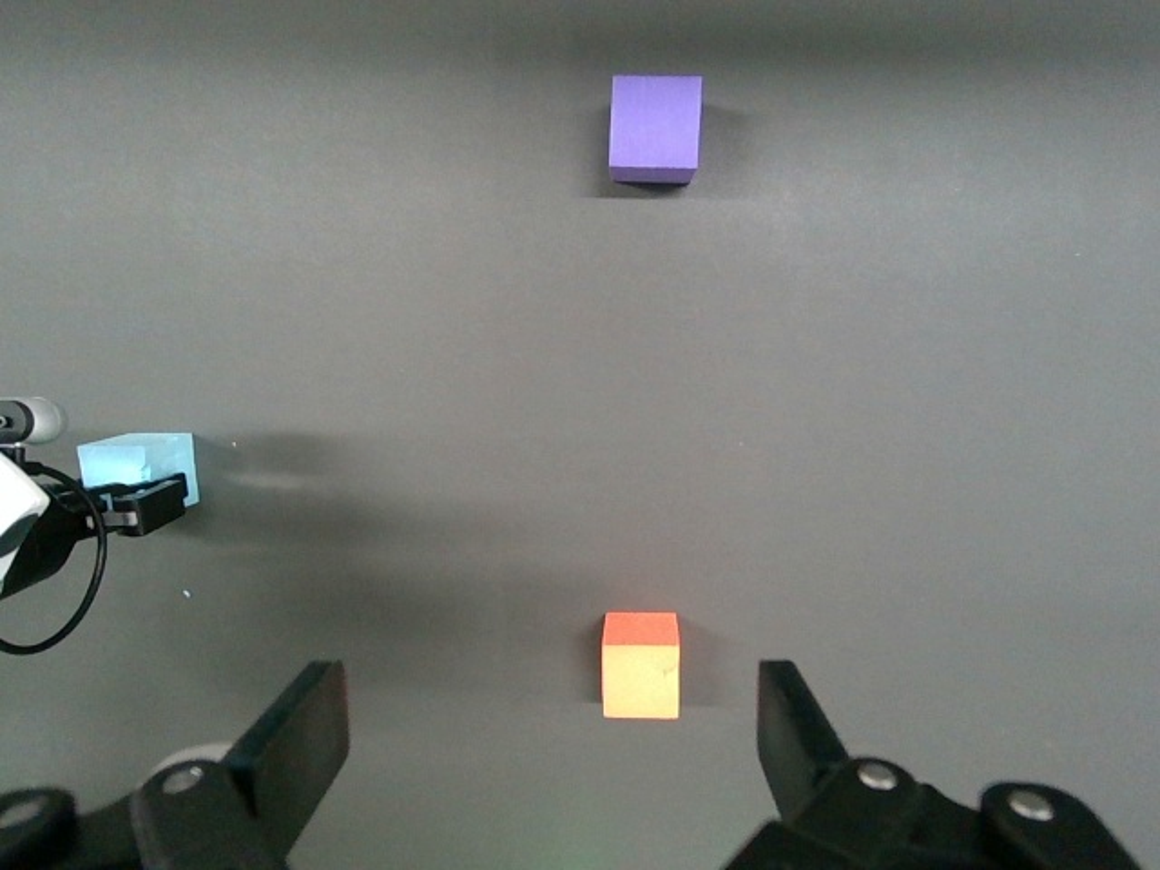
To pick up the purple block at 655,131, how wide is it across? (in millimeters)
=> ~60 mm.
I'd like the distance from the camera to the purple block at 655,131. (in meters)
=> ~0.477 m.
